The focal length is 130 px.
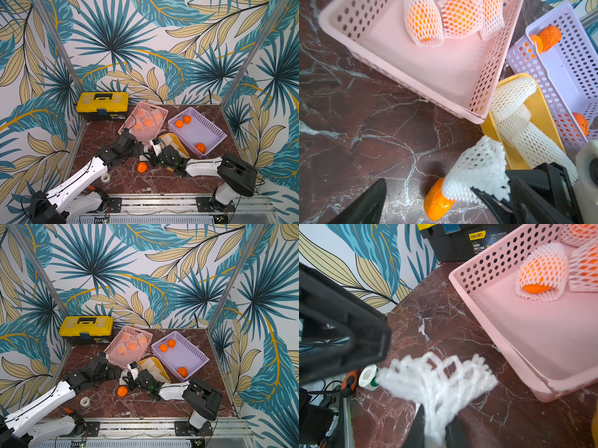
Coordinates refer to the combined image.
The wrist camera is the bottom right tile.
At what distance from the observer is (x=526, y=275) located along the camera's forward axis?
23.0 cm

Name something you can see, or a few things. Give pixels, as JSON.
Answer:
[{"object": "foam net", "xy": [434, 385]}]

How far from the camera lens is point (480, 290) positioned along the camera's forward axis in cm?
31.9

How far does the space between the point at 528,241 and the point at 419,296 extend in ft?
1.088

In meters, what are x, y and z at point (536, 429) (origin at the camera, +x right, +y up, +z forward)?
(0.100, -0.099, 0.157)

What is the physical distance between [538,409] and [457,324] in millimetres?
195

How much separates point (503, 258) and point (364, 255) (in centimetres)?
45.6

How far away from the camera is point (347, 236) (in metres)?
0.373

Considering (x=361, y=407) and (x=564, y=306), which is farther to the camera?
(x=361, y=407)

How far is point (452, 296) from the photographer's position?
0.369m

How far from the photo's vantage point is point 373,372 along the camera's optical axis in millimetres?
281

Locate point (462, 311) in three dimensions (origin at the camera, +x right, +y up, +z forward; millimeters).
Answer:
(34, 56, 316)

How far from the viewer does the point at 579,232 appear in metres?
0.255

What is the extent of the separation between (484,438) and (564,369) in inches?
5.11

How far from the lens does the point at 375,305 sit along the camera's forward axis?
505 millimetres

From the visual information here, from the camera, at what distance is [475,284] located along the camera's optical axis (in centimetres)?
30.5

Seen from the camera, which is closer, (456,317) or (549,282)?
(549,282)

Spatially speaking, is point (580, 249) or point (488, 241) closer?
point (580, 249)
